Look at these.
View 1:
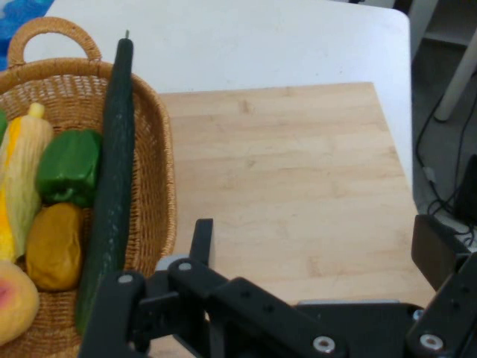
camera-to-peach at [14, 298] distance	40.8 centimeters
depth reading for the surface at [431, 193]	112.1 centimeters
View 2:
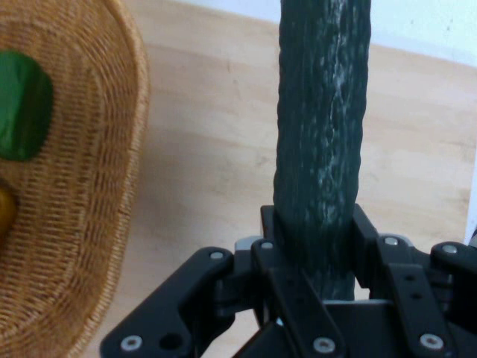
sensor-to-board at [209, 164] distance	39.4 centimeters
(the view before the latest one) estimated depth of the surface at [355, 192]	55.0 centimeters
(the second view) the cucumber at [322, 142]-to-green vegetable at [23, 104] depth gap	16.9 centimeters
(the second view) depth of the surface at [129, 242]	38.1 centimeters
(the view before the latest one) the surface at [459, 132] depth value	124.3 centimeters
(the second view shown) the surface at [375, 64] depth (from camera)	41.7 centimeters
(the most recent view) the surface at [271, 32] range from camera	41.5 centimeters
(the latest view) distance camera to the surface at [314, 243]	17.0 centimeters
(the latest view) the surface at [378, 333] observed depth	10.7 centimeters
